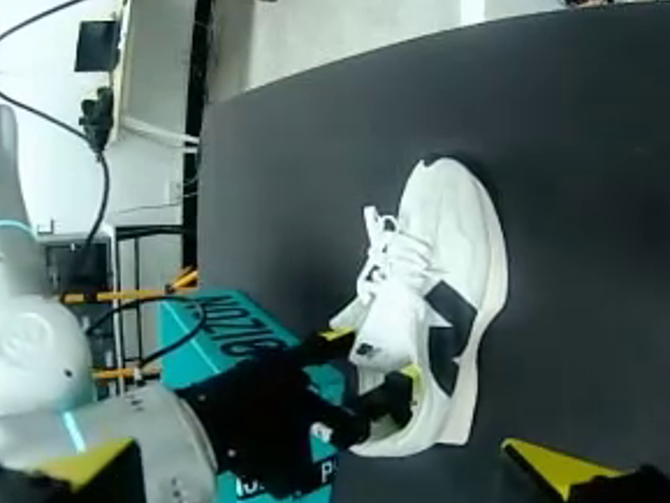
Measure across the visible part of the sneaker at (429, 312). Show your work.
True size: about 12.1 cm
Opposite edges: (358, 294), (486, 328)
Size in the image = sqrt((486 - 358)^2 + (328 - 294)^2) = 132 px
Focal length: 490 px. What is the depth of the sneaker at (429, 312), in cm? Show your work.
Distance = focal length * true size / size in the image = 490 * 12.1 / 132 = 44.9 cm
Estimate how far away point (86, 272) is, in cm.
281.2
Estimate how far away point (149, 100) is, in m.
3.15
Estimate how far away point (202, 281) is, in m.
1.16
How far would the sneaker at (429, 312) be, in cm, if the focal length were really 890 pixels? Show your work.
Distance = focal length * true size / size in the image = 890 * 12.1 / 132 = 81.6 cm
